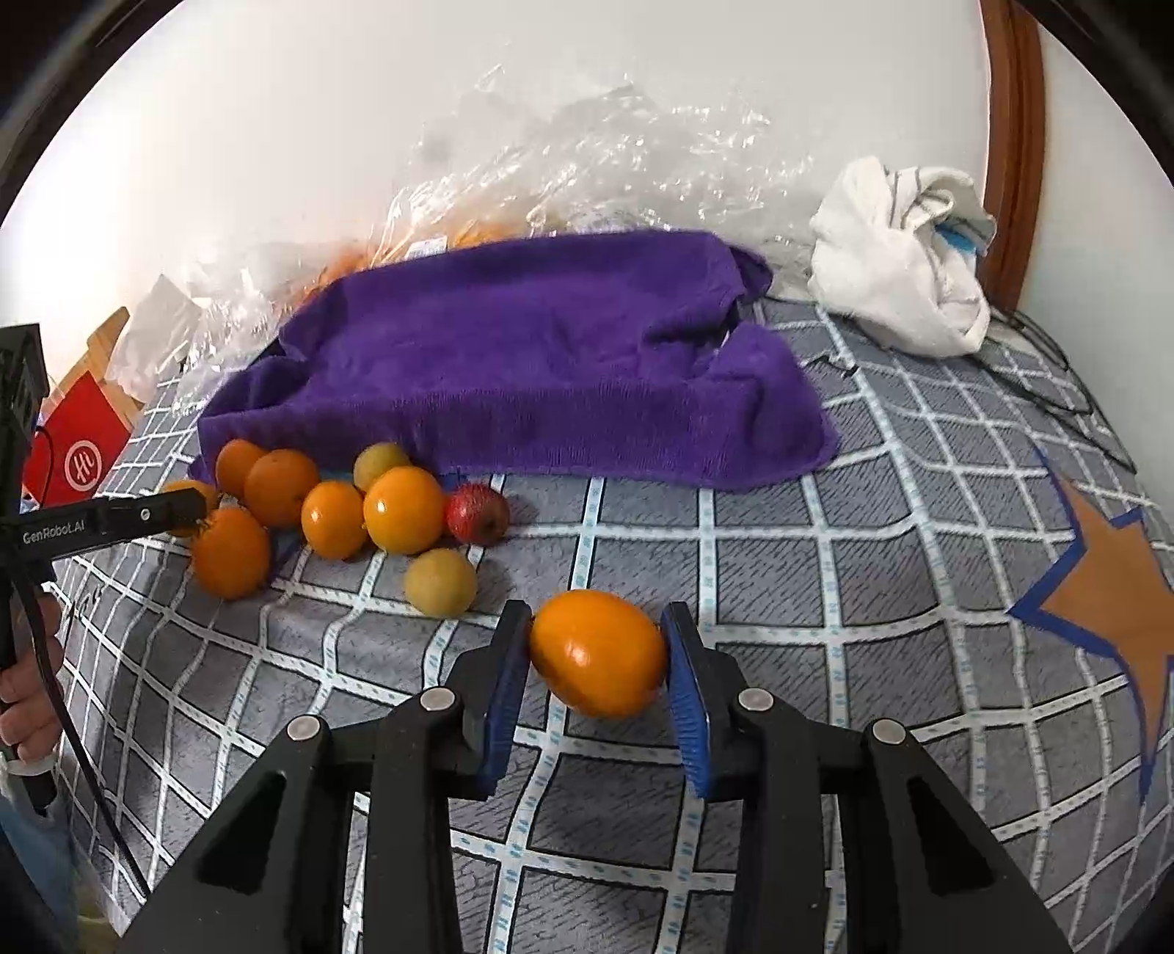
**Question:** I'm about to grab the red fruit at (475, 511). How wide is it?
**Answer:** It's about 2.4 centimetres across.

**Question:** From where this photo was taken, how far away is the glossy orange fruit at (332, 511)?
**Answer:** Its depth is about 15.9 centimetres.

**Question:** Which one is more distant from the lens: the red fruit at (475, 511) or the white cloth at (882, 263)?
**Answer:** the white cloth

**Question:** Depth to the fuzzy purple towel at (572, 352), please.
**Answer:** Roughly 24.0 centimetres.

